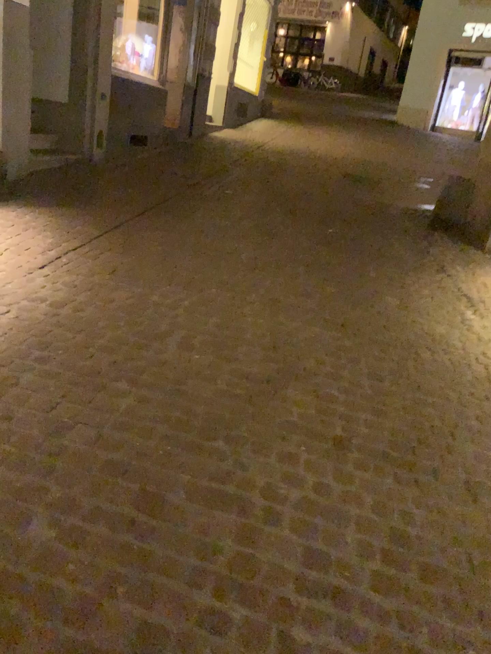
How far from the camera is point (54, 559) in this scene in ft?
4.78

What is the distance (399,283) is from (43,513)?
327cm

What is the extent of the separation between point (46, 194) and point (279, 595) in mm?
4276

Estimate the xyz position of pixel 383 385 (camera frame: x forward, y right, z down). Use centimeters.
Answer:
(273, 70, 33)

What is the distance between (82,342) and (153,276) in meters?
1.02

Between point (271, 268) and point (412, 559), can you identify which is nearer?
point (412, 559)

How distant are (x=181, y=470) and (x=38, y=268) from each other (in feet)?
6.60

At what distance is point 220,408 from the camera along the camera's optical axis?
2.27 meters

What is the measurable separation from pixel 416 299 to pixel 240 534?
2.75 meters

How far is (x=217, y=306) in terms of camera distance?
3217 millimetres

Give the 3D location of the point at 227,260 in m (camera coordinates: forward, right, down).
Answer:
(4.01, -0.13, -0.44)

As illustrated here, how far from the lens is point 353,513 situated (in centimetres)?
186

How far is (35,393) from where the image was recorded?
216 centimetres

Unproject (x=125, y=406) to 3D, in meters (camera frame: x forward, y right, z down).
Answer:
(2.16, -0.47, 0.34)

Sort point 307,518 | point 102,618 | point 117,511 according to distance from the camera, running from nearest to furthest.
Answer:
1. point 102,618
2. point 117,511
3. point 307,518

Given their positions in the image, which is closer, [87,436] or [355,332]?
[87,436]

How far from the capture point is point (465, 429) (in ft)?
8.30

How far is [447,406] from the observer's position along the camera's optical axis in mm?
2688

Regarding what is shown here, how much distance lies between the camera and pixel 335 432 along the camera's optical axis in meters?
2.29

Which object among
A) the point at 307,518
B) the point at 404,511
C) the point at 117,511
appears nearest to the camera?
the point at 117,511

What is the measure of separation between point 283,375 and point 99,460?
1.05m

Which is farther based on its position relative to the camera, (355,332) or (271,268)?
(271,268)

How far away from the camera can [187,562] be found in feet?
5.02
